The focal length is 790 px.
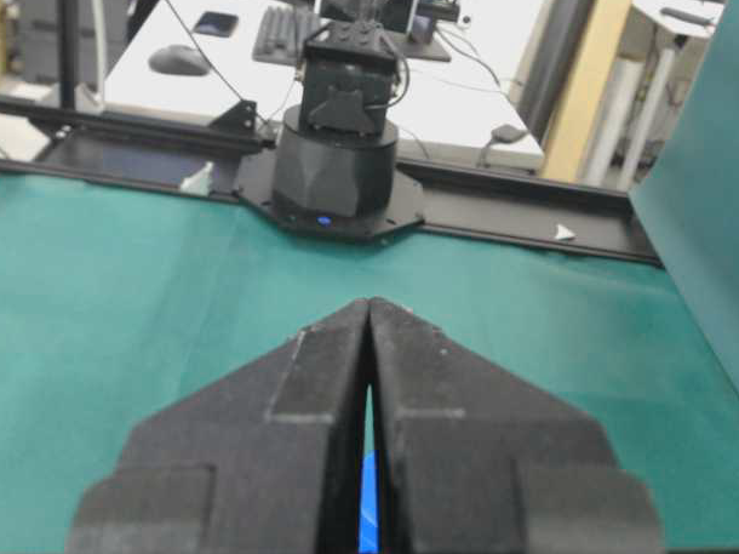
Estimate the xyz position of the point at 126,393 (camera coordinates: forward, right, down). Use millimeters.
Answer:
(483, -149, 72)

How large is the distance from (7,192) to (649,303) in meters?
0.57

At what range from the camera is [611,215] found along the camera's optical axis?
0.83 m

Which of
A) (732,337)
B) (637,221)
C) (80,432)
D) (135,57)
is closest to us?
(80,432)

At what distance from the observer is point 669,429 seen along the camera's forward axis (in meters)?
0.53

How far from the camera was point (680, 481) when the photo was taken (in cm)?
48.8

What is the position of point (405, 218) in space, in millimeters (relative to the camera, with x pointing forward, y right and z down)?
(712, 32, -52)

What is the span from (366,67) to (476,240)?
0.22m

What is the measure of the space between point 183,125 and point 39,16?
2.00m

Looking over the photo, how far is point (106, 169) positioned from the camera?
0.76 m

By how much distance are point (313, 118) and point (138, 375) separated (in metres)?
0.24

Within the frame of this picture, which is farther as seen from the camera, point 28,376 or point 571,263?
point 571,263

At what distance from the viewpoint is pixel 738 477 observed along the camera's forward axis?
0.50m

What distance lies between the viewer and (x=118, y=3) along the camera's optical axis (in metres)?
2.23

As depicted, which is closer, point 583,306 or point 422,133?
point 583,306

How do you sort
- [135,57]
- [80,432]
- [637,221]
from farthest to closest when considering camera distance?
[135,57] > [637,221] > [80,432]

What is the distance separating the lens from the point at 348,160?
64.2 centimetres

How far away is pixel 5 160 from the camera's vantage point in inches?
28.38

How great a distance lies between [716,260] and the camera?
2.057ft

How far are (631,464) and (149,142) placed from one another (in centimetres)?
58.0

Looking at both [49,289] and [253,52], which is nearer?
[49,289]

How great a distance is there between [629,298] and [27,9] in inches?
94.74

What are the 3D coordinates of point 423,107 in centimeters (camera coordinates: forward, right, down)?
(107.5, 7.3, -23.1)
